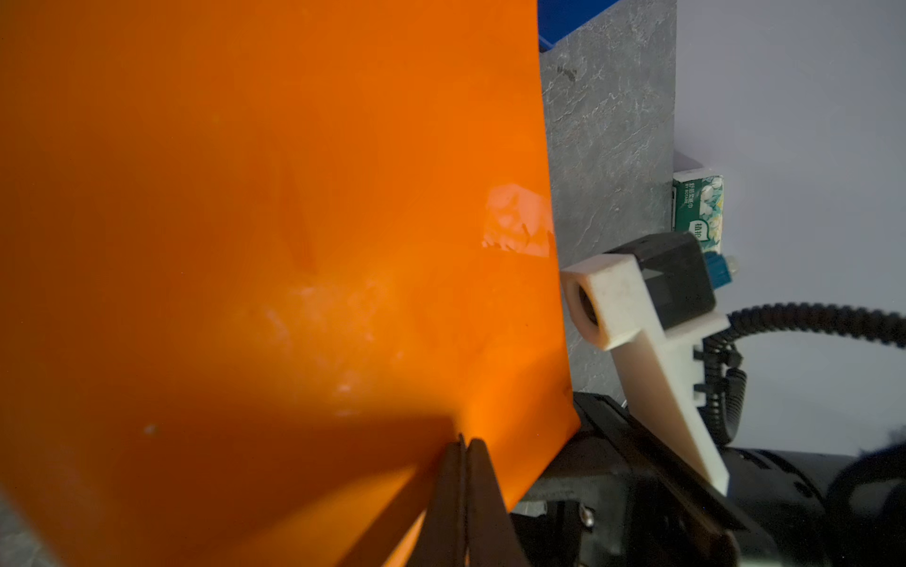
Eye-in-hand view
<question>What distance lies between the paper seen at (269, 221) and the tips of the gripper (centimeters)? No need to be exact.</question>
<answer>8 centimeters</answer>
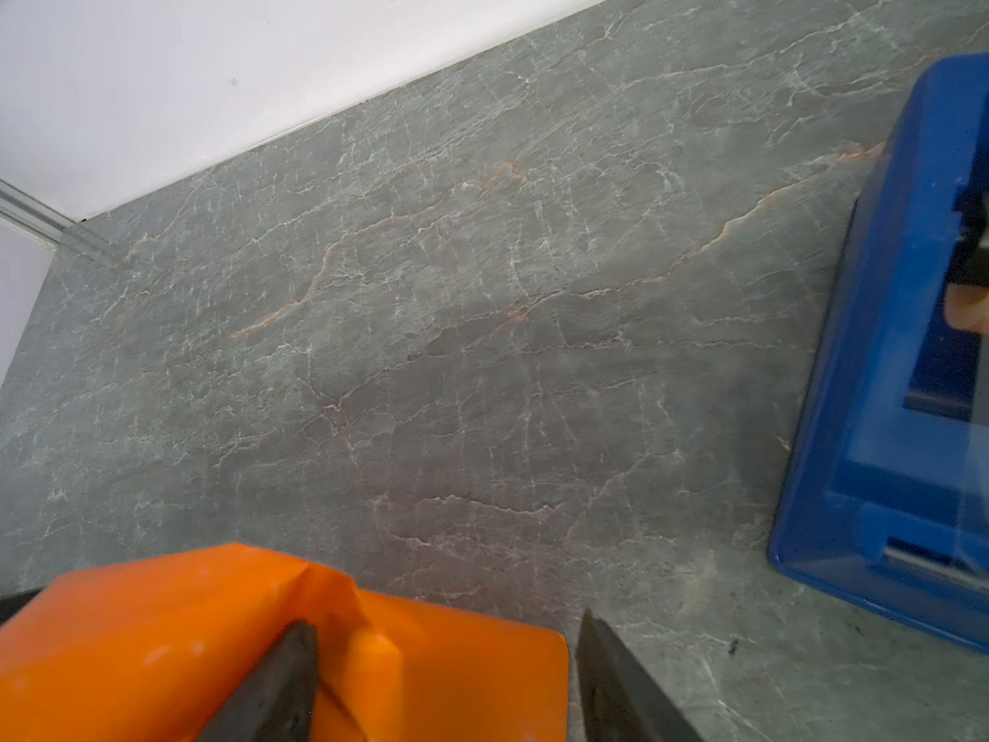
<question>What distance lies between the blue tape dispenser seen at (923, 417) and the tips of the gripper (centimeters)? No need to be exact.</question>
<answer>14 centimeters</answer>
